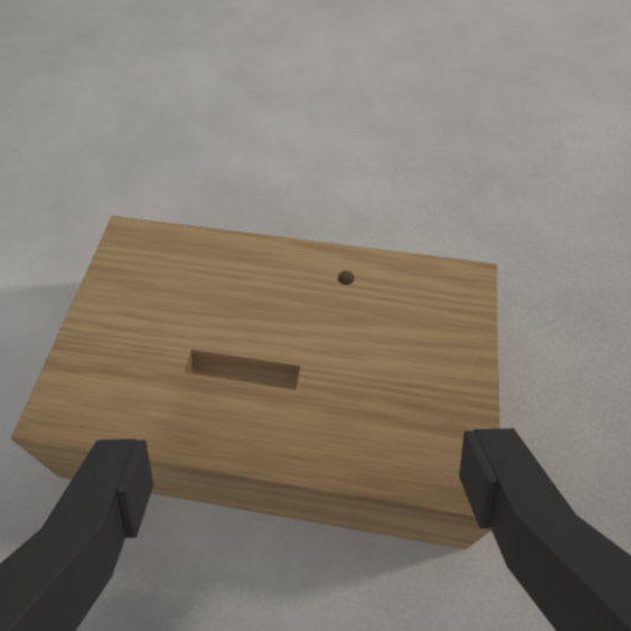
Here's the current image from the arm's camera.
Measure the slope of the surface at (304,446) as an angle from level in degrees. ~0°
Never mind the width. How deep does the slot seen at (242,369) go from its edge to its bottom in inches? ~0.3 inches
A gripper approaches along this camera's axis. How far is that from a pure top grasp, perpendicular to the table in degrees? ~32°
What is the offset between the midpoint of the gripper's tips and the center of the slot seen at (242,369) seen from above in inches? ~1.4 inches
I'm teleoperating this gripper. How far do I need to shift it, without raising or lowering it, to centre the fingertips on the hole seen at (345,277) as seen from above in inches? ~2.5 inches
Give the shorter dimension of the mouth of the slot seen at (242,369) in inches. ~0.3 inches
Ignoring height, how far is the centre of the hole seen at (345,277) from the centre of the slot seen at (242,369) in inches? ~1.7 inches
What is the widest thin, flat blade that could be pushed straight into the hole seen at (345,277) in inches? ~0.2 inches
